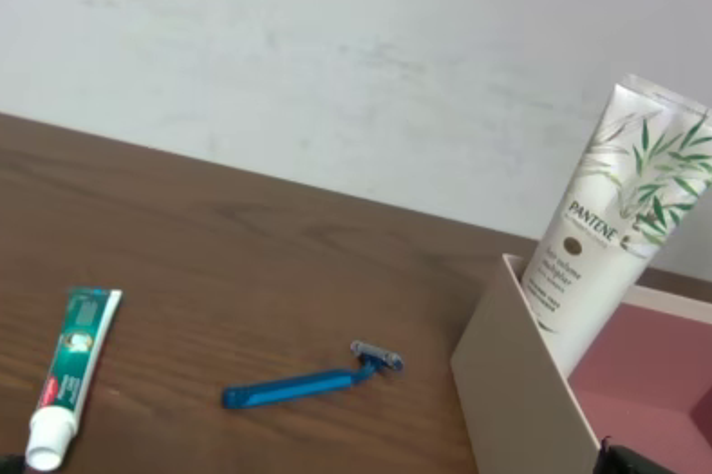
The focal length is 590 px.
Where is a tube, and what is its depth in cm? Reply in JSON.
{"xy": [664, 142], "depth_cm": 28.0}
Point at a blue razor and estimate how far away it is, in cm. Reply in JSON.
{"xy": [282, 389], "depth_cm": 34.4}
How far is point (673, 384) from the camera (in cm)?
41.1
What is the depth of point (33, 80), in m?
0.57
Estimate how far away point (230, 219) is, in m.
0.52
